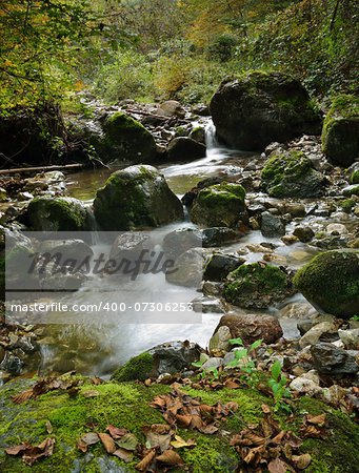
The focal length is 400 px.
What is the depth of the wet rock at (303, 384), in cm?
257.4
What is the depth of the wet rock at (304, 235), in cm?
642.2
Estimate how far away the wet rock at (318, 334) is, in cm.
358.4
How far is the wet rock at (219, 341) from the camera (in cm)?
383.0
